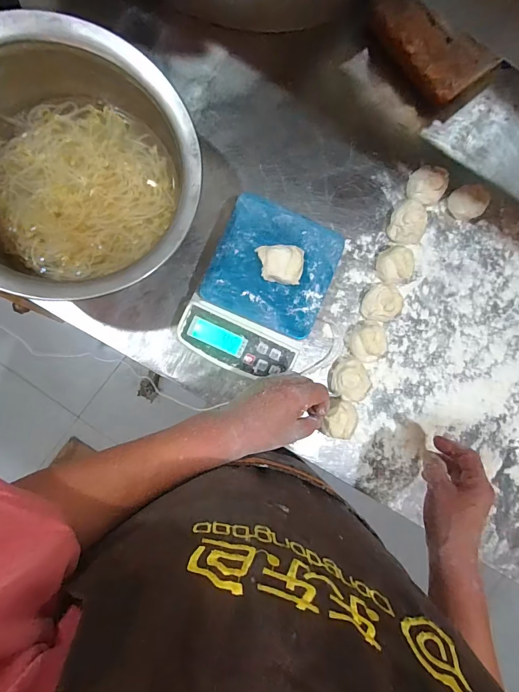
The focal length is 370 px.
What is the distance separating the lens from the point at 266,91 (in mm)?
516

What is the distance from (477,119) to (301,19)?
294mm

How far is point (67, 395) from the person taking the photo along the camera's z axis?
1176 millimetres

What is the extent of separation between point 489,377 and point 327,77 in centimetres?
51.2

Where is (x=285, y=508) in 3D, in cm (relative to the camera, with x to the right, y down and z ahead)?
(2.1, 12.9, 29.6)

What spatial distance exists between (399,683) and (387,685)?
0.039 ft

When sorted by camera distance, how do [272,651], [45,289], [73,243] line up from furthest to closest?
[73,243]
[45,289]
[272,651]

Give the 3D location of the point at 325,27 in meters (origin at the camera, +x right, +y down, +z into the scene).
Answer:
(0.094, -0.452, 0.528)

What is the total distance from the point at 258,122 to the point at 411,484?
1.811 feet

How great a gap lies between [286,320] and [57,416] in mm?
1000

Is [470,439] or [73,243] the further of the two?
[470,439]

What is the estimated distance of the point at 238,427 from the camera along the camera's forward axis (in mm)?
367

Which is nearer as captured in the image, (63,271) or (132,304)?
(63,271)

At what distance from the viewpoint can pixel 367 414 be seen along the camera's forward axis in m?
0.526

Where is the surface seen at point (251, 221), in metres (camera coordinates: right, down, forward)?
(-0.010, -0.157, 0.469)

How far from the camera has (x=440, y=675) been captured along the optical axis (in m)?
0.213

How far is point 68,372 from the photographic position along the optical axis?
3.850ft

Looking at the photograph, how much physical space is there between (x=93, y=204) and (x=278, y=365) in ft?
0.964

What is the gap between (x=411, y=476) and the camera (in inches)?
20.82

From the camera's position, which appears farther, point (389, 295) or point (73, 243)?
point (389, 295)

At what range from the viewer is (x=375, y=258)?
21.18 inches

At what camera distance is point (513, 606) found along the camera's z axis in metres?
1.432

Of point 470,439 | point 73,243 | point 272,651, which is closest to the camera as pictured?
point 272,651
